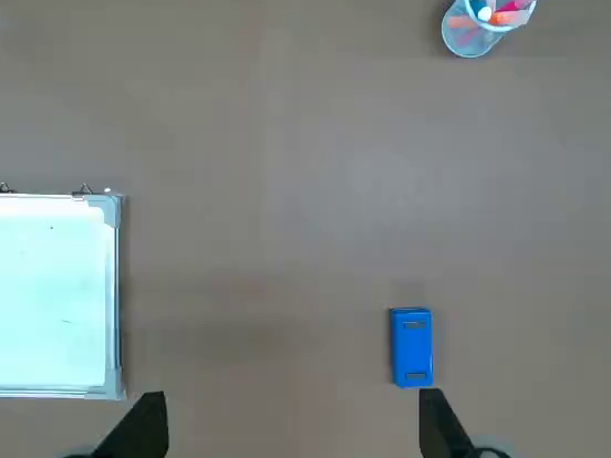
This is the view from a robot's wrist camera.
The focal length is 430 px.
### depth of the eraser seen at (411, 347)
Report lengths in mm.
About 599 millimeters from the camera.

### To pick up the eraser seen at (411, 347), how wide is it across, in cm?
Around 6.2 centimeters across.

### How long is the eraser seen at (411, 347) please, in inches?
I'd guess 4.5 inches.

